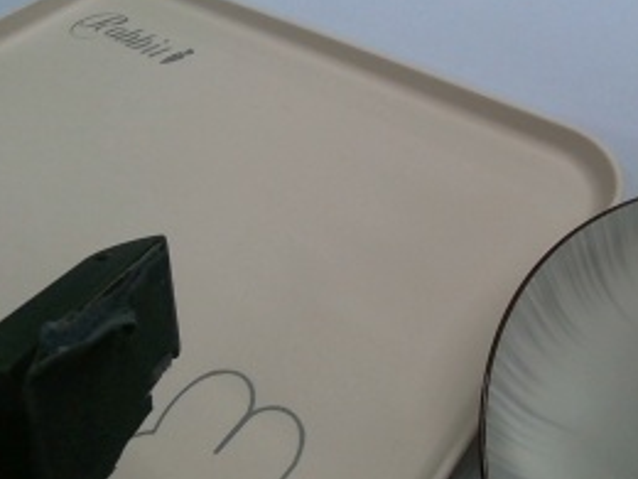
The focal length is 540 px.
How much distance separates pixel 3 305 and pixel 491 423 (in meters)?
0.195

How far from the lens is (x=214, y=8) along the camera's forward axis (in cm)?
34.2

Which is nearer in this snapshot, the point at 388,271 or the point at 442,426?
the point at 442,426

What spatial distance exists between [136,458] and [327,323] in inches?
2.93

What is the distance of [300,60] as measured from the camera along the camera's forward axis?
299 millimetres

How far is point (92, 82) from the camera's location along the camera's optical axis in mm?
319

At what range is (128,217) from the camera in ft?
0.809

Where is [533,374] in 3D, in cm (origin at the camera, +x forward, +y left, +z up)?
(15.2, -6.4, -4.0)

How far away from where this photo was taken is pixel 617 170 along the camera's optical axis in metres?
0.198

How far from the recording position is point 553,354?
0.157m

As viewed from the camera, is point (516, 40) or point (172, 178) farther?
point (516, 40)

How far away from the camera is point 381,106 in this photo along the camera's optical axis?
0.863ft

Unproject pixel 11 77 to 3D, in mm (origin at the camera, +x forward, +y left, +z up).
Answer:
(337, 181, 97)

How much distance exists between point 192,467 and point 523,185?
0.533 ft

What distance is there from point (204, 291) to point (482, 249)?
0.109m

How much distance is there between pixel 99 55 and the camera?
1.105 feet

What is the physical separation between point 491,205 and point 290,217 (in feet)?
0.277

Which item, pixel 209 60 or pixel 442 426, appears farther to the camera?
pixel 209 60

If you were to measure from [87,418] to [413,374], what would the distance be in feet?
0.409

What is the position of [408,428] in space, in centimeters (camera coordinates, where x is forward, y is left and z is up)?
(16.7, -2.9, -5.9)

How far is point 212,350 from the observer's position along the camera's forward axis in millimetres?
198

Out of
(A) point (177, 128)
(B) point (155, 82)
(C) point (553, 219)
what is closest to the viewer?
(C) point (553, 219)

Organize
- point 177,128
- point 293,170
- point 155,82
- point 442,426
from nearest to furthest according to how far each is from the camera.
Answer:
point 442,426, point 293,170, point 177,128, point 155,82
